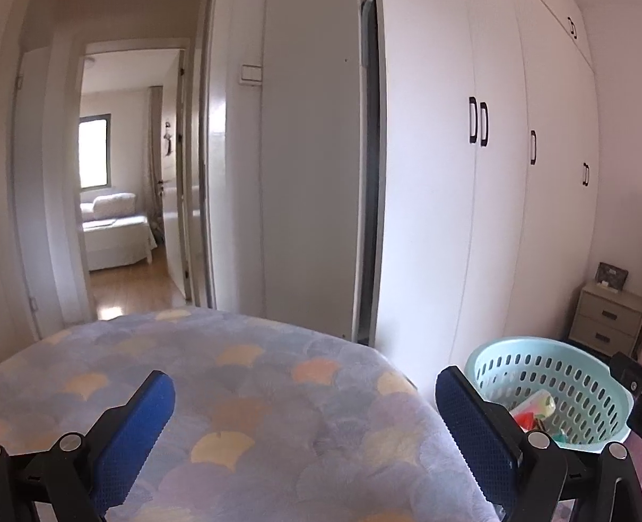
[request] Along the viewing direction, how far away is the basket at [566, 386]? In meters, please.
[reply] It's 0.397 m away.
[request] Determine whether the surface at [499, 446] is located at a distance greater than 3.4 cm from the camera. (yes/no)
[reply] Yes
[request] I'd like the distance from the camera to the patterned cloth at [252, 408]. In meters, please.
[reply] That's 0.287 m.
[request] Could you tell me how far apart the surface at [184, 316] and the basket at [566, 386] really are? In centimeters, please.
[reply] ~63.0 cm
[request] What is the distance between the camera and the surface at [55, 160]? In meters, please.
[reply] Roughly 1.539 m from the viewpoint.
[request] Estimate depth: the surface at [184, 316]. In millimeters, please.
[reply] 453 mm from the camera.
